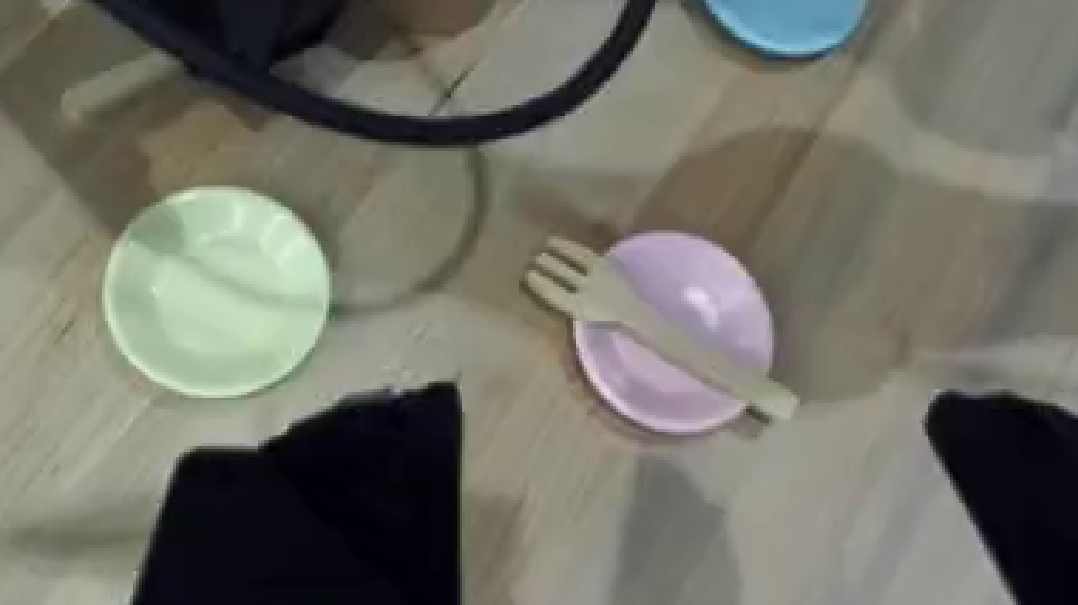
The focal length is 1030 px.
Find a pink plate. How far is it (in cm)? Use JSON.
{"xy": [685, 274], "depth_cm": 40.5}
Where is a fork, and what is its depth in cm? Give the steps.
Location: (577, 279)
Opposite edges: (537, 261), (792, 392)
Size in the image = sqrt((792 - 537)^2 + (392 - 261)^2) = 287 px
Actual size ≈ 10.7 cm
Distance from the camera = focal length * actual size / size in the image = 1030 * 10.7 / 287 = 38.4 cm
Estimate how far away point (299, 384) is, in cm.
37.8
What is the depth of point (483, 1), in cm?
41.1
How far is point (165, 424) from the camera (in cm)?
36.7
